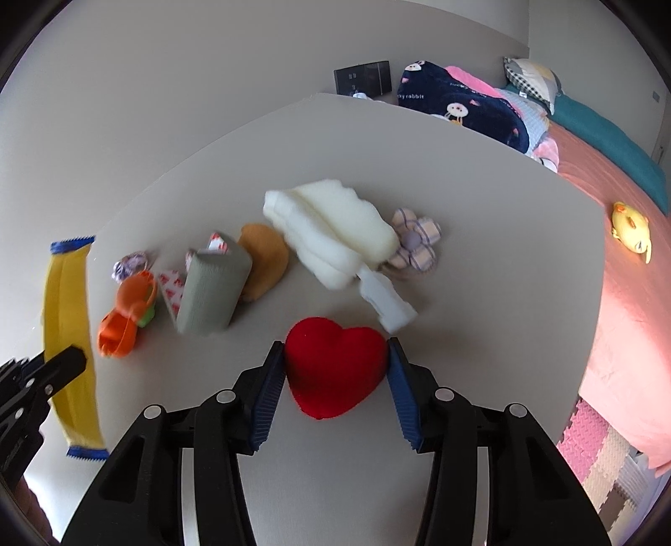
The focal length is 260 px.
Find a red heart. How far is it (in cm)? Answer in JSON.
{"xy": [336, 366], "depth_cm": 9.9}
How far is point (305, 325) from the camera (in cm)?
11.5
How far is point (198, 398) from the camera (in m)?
0.124
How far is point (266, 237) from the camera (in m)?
0.145
